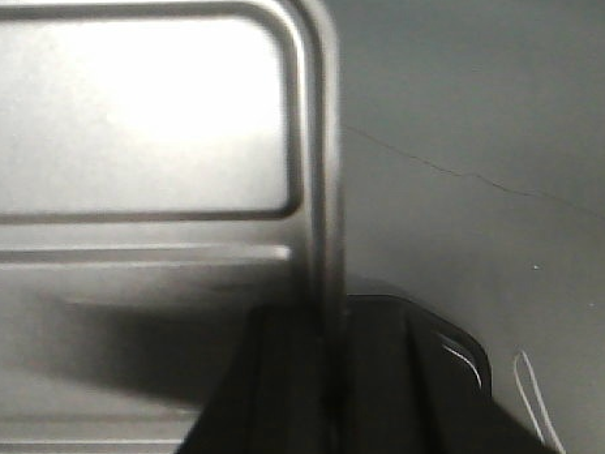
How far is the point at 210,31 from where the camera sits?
105 millimetres

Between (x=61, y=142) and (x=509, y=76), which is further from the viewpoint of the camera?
(x=509, y=76)

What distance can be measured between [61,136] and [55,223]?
0.65 inches

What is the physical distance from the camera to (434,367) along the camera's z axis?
0.300 feet

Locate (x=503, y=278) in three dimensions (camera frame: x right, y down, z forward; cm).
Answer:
(30.4, 7.7, 97.7)

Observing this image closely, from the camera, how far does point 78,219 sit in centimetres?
11.9

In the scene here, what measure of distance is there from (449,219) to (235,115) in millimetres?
882

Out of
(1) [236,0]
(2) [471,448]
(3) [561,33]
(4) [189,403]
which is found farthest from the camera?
(3) [561,33]

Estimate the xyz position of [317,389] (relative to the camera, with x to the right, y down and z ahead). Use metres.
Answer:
(0.002, 0.021, 0.087)

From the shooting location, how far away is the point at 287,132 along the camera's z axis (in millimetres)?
111

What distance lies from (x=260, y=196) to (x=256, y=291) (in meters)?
0.018

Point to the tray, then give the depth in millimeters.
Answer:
(106, 107), 112 millimeters

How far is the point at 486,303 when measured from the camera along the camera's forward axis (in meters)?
0.989

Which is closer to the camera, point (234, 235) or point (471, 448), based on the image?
point (471, 448)

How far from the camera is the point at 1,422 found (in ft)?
0.475

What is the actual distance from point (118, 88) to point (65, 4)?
15 mm

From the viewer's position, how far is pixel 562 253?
96.1cm

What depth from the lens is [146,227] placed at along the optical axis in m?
0.118
